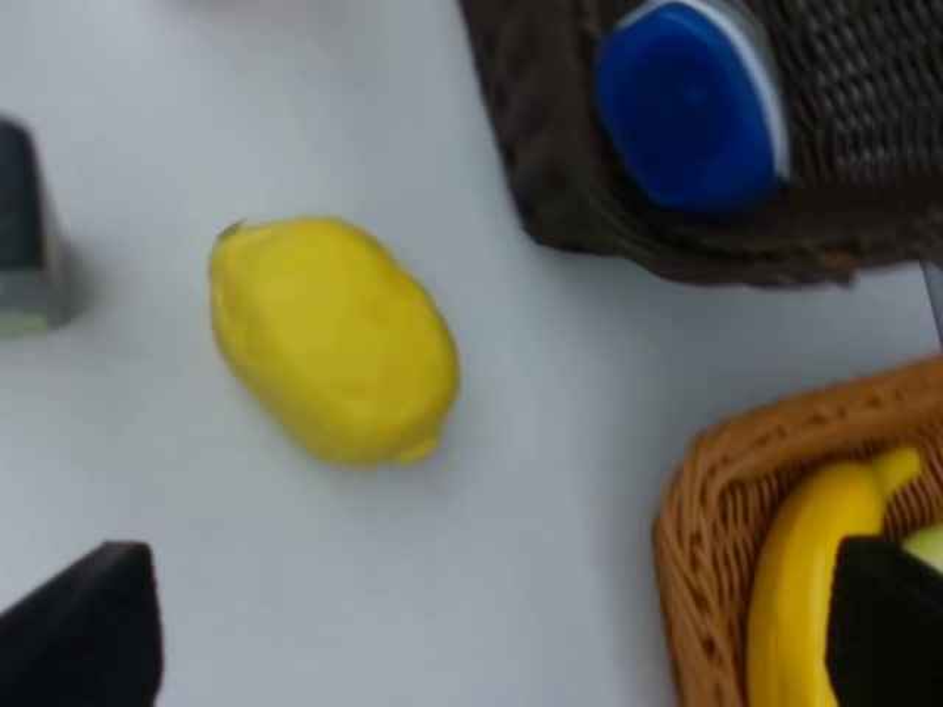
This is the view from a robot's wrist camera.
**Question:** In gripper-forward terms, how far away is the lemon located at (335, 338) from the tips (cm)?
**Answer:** 13.2 centimeters

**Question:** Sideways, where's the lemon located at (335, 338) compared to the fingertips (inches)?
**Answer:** 1.7 inches to the left

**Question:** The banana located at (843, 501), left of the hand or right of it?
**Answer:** Right

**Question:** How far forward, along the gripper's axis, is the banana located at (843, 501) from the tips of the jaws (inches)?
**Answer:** 6.8 inches

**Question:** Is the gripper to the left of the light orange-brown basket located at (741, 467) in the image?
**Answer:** Yep

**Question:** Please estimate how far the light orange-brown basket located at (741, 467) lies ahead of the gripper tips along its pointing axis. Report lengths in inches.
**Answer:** 6.2 inches

